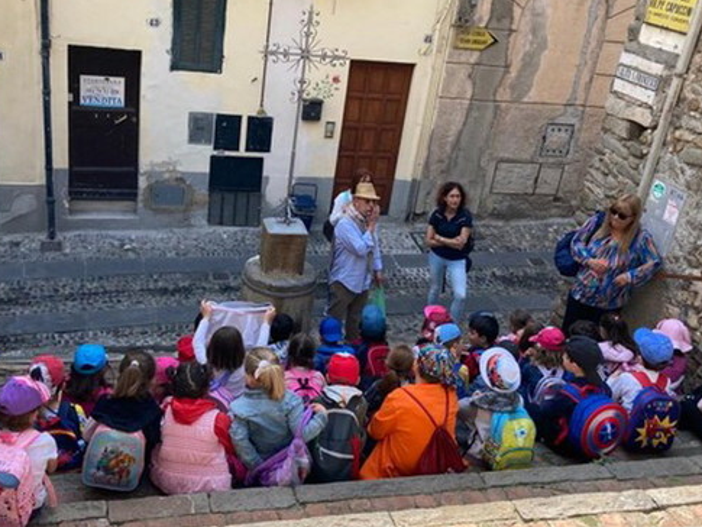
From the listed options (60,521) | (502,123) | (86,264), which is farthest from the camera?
(502,123)

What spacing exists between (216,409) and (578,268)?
3568 millimetres

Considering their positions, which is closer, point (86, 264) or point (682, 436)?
point (682, 436)

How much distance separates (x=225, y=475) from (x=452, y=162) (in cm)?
811

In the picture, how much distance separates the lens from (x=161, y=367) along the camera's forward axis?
16.4ft

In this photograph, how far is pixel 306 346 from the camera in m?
4.65

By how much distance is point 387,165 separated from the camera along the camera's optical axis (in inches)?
455

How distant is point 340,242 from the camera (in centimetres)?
695

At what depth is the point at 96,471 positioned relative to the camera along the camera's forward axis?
3.97 metres

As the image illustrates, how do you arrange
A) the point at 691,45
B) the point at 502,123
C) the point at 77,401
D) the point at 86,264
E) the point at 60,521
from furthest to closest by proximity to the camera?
the point at 502,123, the point at 86,264, the point at 691,45, the point at 77,401, the point at 60,521

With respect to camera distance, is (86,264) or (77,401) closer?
(77,401)

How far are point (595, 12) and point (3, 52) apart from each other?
24.2ft

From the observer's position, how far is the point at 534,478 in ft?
14.1

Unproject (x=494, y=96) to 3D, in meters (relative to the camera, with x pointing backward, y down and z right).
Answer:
(-11.36, -2.21, 1.90)

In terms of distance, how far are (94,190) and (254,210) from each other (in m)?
2.02

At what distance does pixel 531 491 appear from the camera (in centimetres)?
419

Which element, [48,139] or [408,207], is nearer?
[48,139]

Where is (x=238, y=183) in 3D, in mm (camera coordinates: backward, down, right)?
(-10904, -1035, -1463)

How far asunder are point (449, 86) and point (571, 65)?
5.75 feet

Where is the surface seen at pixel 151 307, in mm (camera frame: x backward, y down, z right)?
(-8654, 459, -2073)

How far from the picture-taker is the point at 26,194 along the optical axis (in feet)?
32.9

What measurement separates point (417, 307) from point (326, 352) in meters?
4.07

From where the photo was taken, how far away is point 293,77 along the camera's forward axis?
1059cm
